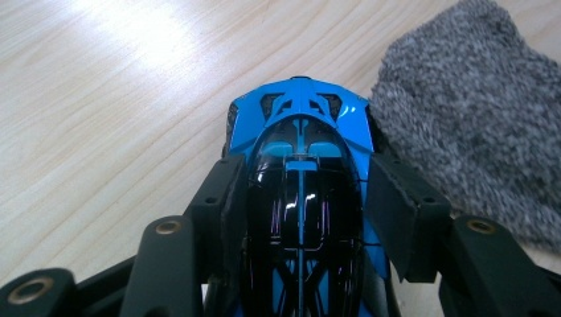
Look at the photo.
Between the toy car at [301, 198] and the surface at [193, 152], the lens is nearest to the toy car at [301, 198].
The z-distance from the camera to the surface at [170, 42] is 7.5 in.
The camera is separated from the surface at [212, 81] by 6.8 in.
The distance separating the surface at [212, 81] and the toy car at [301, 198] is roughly 4.6 in.
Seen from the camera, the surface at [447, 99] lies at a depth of 5.2 in.
